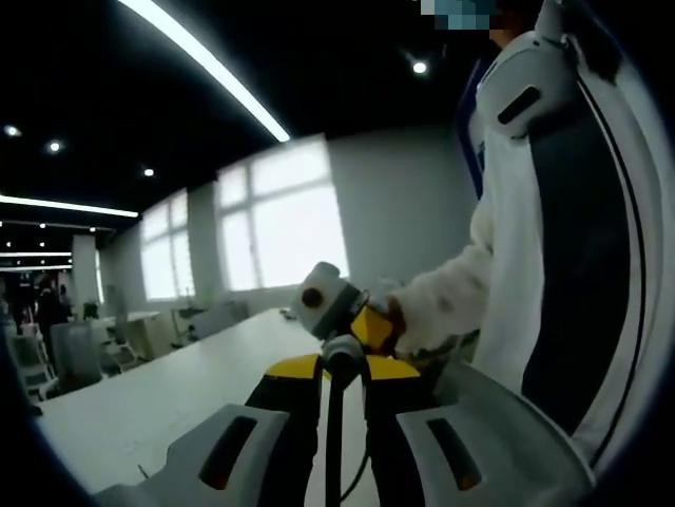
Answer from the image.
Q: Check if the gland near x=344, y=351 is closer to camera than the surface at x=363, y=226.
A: yes
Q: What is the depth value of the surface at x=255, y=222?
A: approx. 264.2 cm
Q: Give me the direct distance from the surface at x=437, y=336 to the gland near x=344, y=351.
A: approx. 29.7 cm
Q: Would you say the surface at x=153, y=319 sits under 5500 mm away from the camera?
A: yes
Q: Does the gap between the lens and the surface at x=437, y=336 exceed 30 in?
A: no
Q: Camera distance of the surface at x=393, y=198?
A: approx. 232.9 cm
